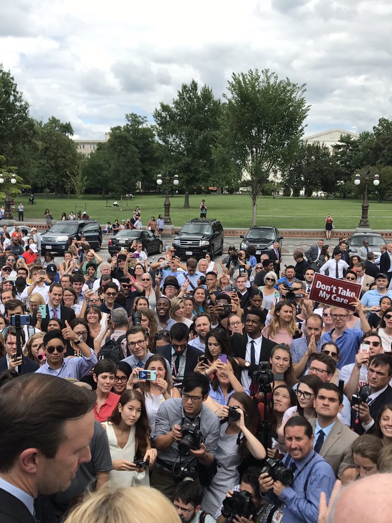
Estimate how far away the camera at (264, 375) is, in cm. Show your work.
Endpoints: (263, 361), (263, 393)
True span ≈ 29.2 cm
Span in the image = 393 - 361 = 32 px
Focal length ≈ 500 px
Depth = focal length · true span / span in the image = 500 · 29.2 / 32 = 456.2 cm
